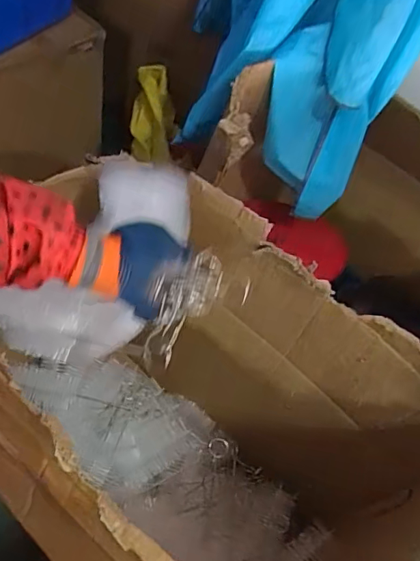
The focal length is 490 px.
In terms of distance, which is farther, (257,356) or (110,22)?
(110,22)

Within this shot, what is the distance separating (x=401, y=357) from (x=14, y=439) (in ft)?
1.496

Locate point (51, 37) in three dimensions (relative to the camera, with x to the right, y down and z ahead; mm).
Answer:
(-381, -574, 1161)

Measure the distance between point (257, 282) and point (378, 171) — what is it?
0.641m

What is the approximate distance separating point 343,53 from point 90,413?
73.6cm

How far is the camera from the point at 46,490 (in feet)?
1.652

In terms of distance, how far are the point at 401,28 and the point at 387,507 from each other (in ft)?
2.412

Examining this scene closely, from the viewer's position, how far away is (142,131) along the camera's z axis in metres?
1.505

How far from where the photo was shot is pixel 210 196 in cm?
67.2

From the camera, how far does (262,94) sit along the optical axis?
89.3cm

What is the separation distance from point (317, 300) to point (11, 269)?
0.389m

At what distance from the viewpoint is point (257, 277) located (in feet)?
2.260

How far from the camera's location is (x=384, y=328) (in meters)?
0.592

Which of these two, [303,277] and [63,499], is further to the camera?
[303,277]

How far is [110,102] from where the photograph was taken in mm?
1687

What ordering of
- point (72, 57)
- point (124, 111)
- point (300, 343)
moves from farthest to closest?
point (124, 111), point (72, 57), point (300, 343)

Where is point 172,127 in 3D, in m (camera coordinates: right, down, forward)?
(-0.122, -0.459, 1.515)

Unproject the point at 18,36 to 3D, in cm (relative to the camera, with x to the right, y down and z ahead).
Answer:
(-42.9, -53.8, 107.5)

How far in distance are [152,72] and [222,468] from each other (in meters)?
1.103

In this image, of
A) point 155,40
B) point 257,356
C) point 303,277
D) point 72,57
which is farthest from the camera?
point 155,40

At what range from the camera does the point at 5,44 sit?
105.5 cm

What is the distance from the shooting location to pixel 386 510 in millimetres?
740

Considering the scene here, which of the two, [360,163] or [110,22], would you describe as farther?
[110,22]
